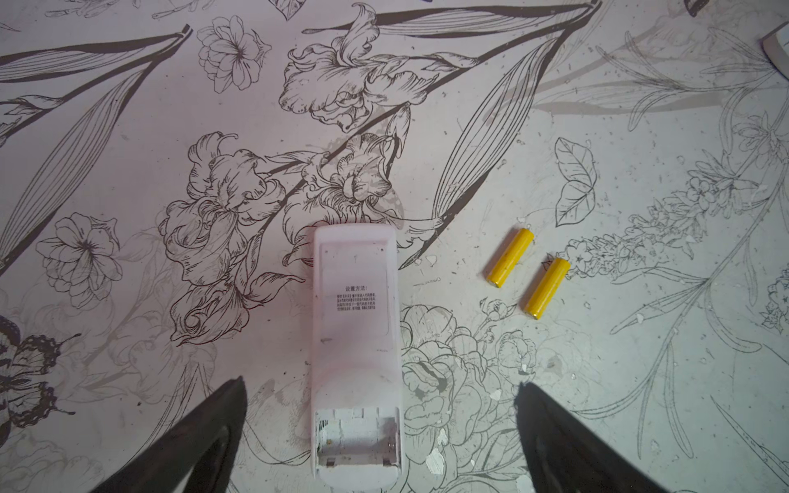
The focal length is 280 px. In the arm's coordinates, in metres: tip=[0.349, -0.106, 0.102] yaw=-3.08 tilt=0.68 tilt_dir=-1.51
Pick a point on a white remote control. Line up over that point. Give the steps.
White remote control: at (356, 325)
Spot straight below the gripper: (376, 358)
Offset right in the image: about -0.012 m
Offset up in the image: about 0.019 m
Image right, in the arm's axes = (cos(yaw), sin(yaw)) = (cos(-3.08), sin(-3.08)) = (-0.998, -0.062)
Image up, in the arm's axes = (-sin(yaw), cos(yaw)) = (0.062, -0.998)
Move = offset right * image right + offset up * image up = -0.012 * (-0.998, -0.062) + 0.019 * (0.062, -0.998) = (0.013, -0.018) m
New position = tip + move = (0.349, -0.106) + (0.013, -0.018) = (0.362, -0.124) m
Distance to move = sqrt(0.013^2 + (-0.018)^2) = 0.022 m
Already lined up (within 0.02 m)? 0.022 >= 0.02, so no
